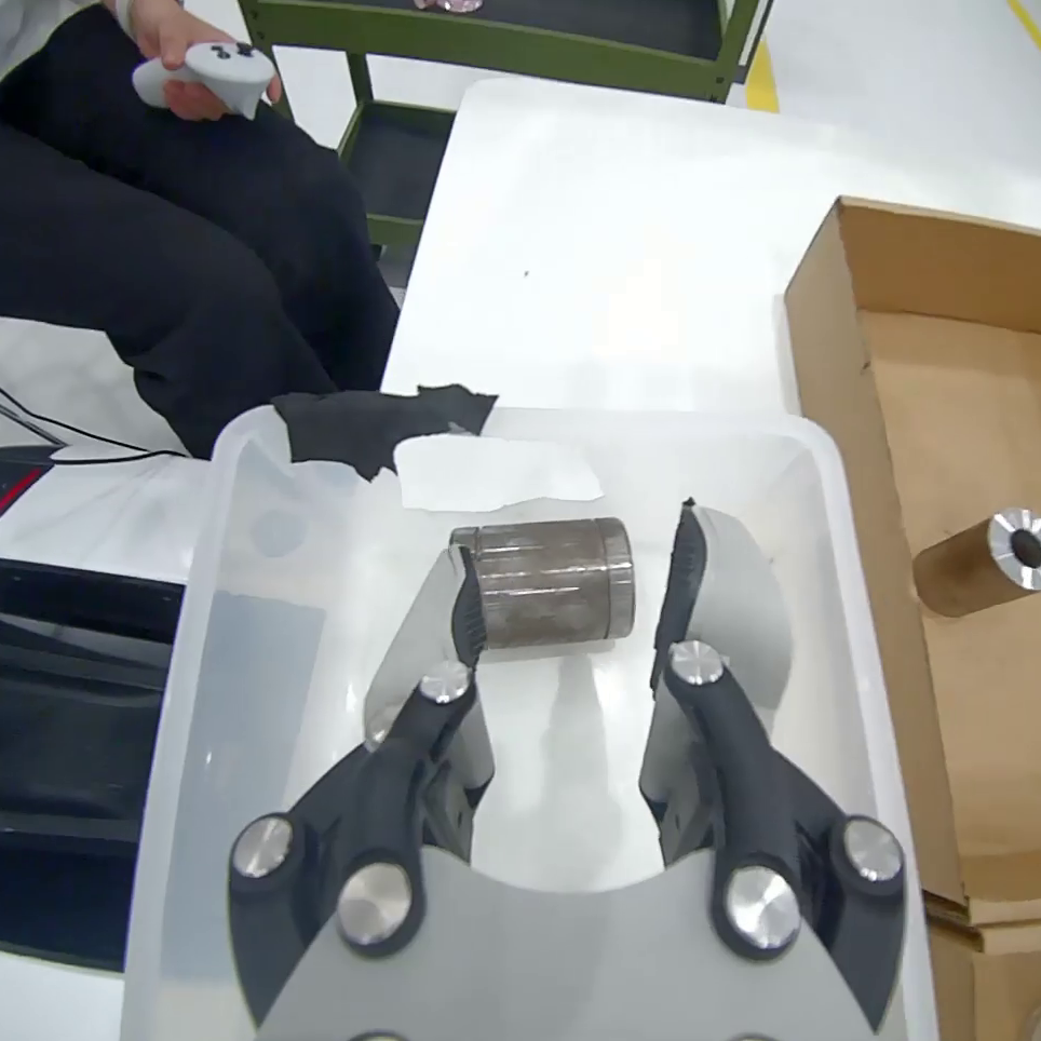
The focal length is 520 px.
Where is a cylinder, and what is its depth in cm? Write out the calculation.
Pixel: (553, 583)
Edges: (539, 523), (549, 643)
Span in the image = sqrt((549 - 539)**2 + (643 - 523)**2) = 120 px
Physical span ~ 4.6 cm
Depth = focal length * physical span / span in the image = 520 * 4.6 / 120 = 19.9 cm
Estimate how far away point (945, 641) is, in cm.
24.5
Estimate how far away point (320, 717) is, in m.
0.215
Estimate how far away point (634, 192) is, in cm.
34.2
